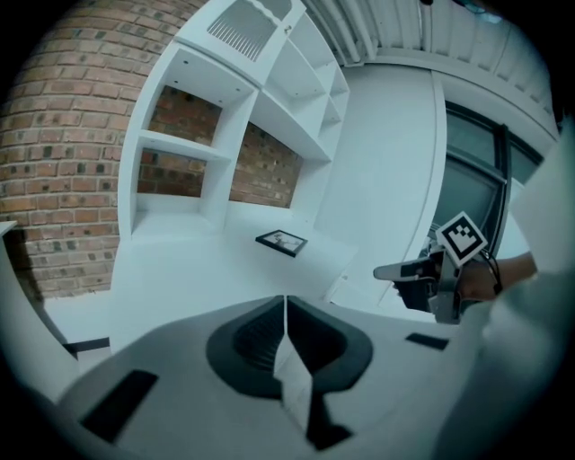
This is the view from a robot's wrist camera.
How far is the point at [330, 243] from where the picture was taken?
That's 708 millimetres.

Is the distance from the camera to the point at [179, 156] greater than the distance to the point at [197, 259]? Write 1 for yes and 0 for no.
1

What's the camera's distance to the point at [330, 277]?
Estimated at 362 millimetres.

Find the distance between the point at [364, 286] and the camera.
I'd estimate 1052 millimetres.

